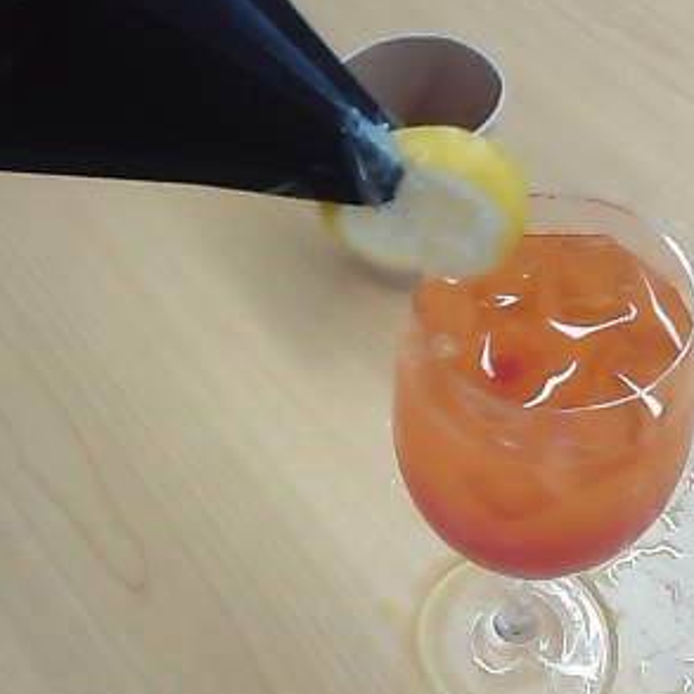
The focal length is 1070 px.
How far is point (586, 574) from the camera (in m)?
0.421
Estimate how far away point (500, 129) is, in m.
0.558
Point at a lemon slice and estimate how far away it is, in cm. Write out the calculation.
Position in the image: (453, 221)
Edge pixels: (381, 267), (496, 144)
Apparent size = √((496 - 381)² + (267 - 144)²) = 168 px
Actual size ≈ 3.6 cm
Depth = focal length · actual size / apparent size = 1070 · 3.6 / 168 = 22.9 cm
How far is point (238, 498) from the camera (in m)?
0.448
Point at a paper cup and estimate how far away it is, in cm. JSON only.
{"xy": [427, 76], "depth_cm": 47.1}
